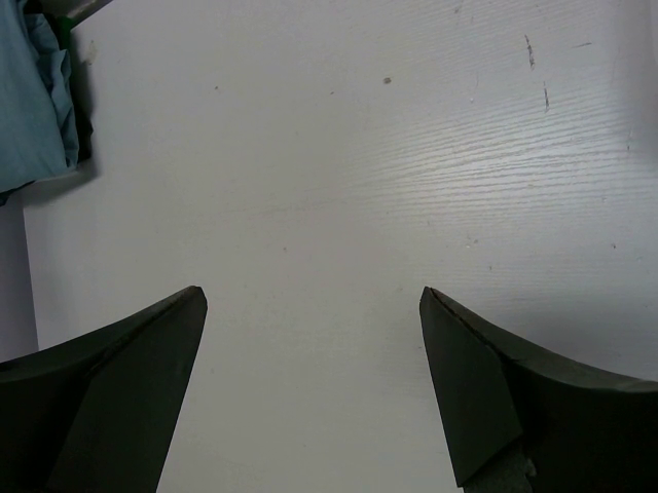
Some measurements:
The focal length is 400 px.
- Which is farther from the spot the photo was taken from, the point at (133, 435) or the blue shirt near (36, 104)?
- The blue shirt near (36, 104)
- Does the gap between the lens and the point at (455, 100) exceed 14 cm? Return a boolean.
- True
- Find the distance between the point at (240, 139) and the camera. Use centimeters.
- 43.5 cm
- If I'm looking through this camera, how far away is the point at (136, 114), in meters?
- 0.525 m
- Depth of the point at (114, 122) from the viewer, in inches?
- 21.7 in
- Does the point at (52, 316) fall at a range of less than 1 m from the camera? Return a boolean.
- True
